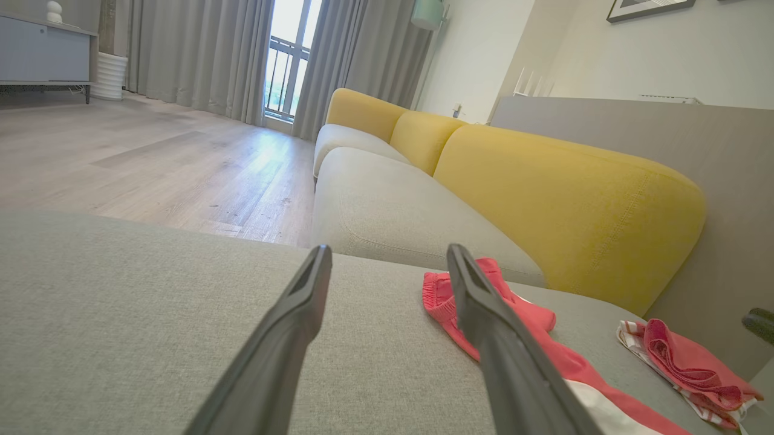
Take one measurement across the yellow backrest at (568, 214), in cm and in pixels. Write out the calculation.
True size ≈ 110.1 cm
Edges: (434, 172), (689, 252)
Apparent size = √((689 − 434)² + (252 − 172)²) = 267 px
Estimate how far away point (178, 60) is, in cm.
291.6
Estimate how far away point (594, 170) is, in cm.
76.0
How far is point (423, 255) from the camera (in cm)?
62.8
